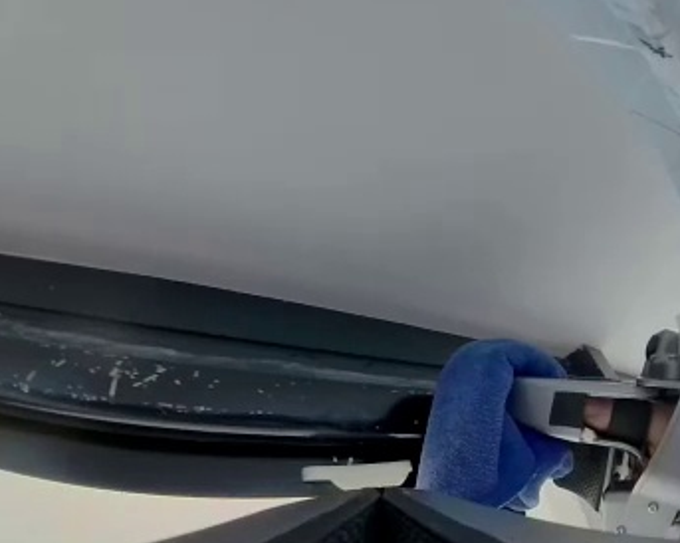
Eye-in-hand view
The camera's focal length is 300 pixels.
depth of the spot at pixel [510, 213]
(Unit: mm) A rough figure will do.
241mm.

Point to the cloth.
[488, 415]

